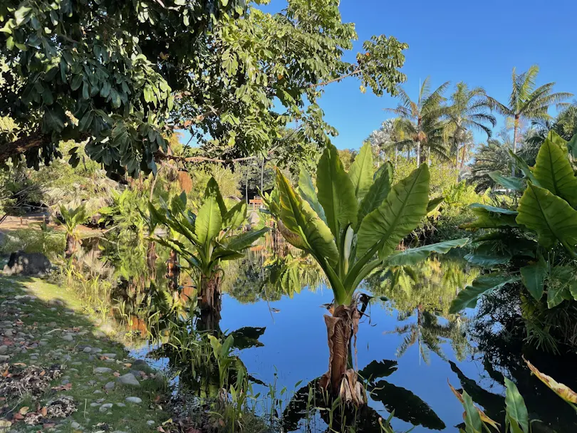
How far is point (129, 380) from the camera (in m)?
2.410
